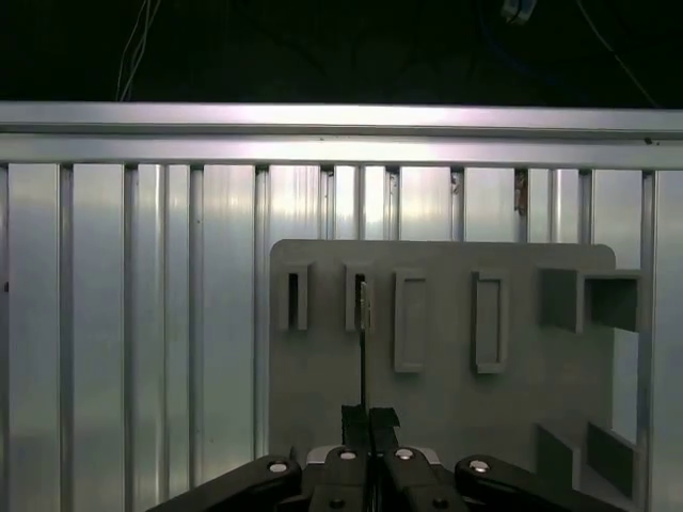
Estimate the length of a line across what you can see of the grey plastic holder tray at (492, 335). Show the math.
True size ≈ 20.6 cm
Edge pixels: (270, 364), (611, 375)
Apparent size = sqrt((611 - 270)^2 + (375 - 364)^2) = 341 px
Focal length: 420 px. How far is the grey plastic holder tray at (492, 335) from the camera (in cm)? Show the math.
Depth = focal length * true size / apparent size = 420 * 20.6 / 341 = 25.4 cm
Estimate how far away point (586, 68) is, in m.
1.095
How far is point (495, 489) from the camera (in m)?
0.098
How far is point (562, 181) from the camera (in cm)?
25.9
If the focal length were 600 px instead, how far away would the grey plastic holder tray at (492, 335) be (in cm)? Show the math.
Depth = focal length * true size / apparent size = 600 * 20.6 / 341 = 36.2 cm
